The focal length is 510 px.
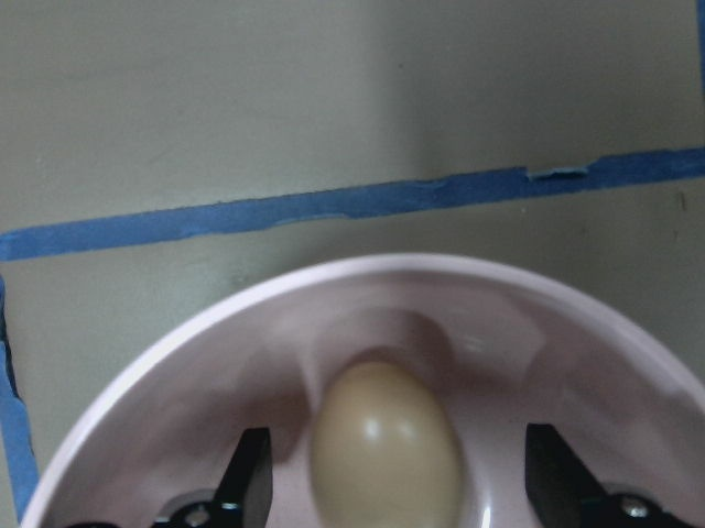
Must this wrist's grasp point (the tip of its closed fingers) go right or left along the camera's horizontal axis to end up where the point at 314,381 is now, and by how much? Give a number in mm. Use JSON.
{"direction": "left", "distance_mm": 25}

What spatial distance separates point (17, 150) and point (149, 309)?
0.065m

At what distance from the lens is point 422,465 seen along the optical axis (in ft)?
0.471

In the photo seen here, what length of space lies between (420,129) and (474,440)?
98mm

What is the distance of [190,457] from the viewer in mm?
159

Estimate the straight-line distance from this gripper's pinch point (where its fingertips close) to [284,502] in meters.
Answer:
0.039

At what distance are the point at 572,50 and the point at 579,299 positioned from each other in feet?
0.253

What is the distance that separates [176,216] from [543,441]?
0.127m

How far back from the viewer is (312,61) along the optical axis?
0.157m

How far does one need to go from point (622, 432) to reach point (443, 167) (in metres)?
0.100

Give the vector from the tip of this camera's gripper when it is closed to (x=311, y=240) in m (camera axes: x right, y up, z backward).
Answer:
(-0.026, 0.066, -0.001)

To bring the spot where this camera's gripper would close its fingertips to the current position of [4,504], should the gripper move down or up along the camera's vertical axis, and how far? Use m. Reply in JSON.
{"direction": "down", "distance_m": 0.023}

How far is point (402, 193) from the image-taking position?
0.160 meters

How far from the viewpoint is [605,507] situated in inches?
4.20

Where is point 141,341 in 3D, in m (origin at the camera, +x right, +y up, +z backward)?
(-0.069, -0.024, -0.165)

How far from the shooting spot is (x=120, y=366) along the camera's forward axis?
0.544 feet

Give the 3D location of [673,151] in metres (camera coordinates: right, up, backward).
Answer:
(0.099, 0.036, -0.158)

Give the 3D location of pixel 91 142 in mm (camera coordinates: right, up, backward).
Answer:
(-82, 39, -160)

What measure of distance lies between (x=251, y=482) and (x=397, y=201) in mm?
90

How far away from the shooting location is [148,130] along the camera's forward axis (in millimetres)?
159

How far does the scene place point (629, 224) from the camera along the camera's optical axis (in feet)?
0.524

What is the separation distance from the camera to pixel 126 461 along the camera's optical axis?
16.3 cm
